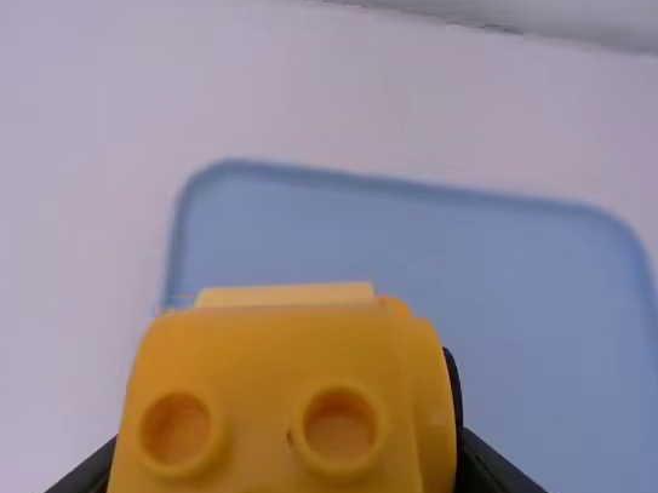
[request] the move, not forward, that aims the claw at the orange-yellow build @ (256,453)?
[reply] 0.6 cm to the left / 2.3 cm up
